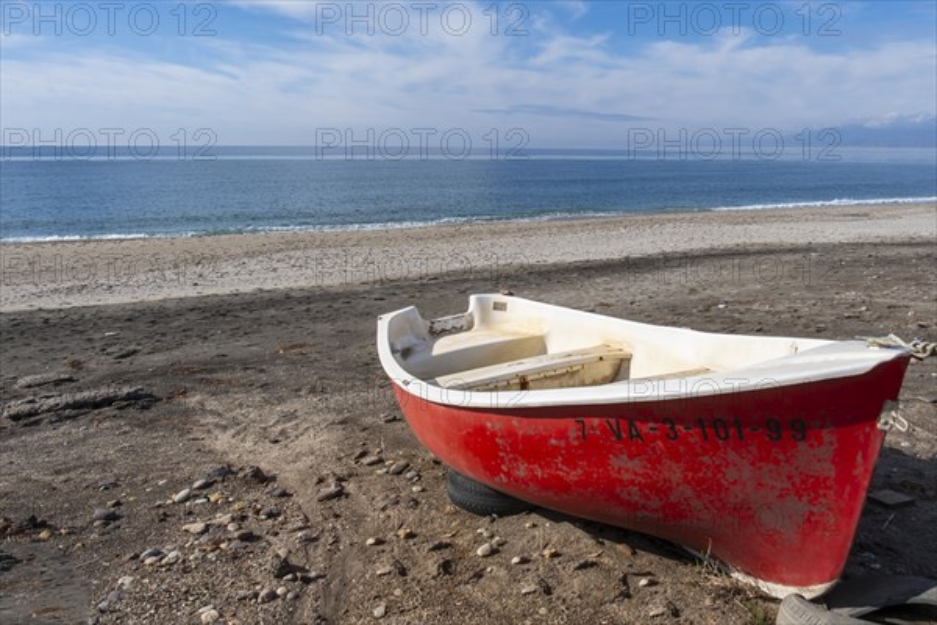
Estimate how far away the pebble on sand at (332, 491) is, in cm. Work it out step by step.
Opposite edges: (316, 496), (344, 487)
Actual size ≈ 21.7 cm
Size in the image = √((344 − 316)² + (496 − 487)²) = 29 px
Focal length ≈ 780 px
Distance from the camera = focal length × actual size ÷ size in the image = 780 × 21.7 ÷ 29 = 583.7 cm
